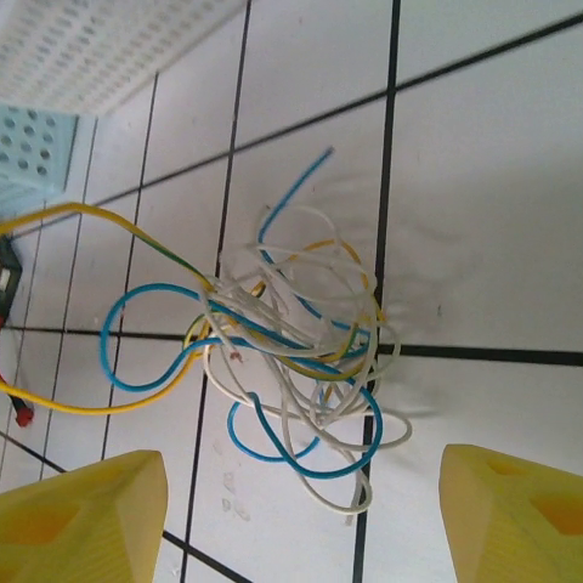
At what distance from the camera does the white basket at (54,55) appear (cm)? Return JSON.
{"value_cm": 28.1}

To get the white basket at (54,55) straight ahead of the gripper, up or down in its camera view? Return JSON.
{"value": "up"}

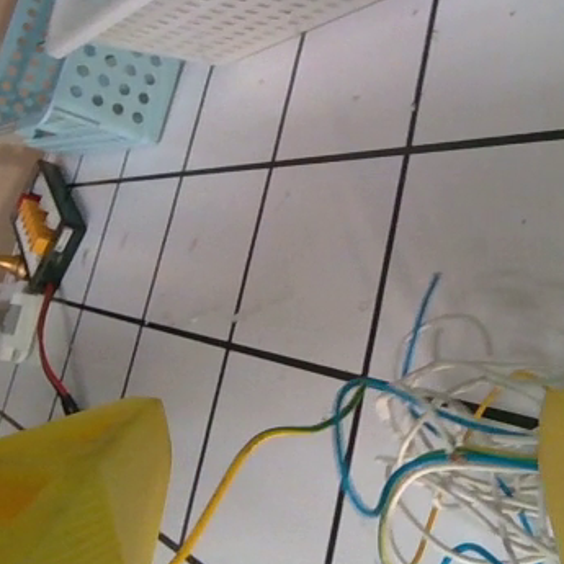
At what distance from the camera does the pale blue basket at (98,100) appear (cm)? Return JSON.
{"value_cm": 43.9}

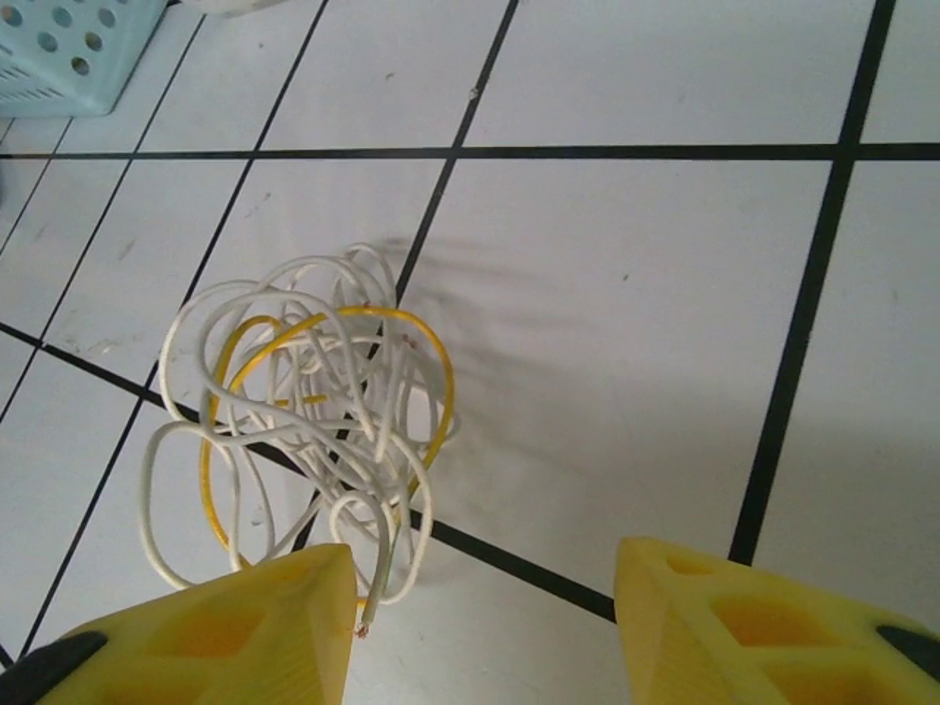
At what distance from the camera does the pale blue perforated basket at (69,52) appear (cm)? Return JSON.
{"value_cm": 28.9}

